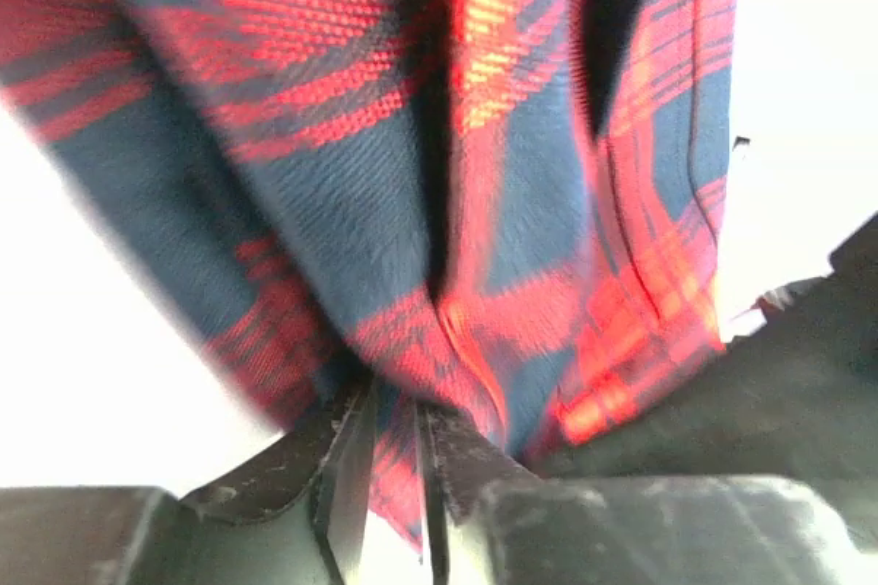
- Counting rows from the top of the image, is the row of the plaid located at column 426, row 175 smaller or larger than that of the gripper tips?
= smaller
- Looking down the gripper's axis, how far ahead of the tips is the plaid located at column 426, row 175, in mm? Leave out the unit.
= 22
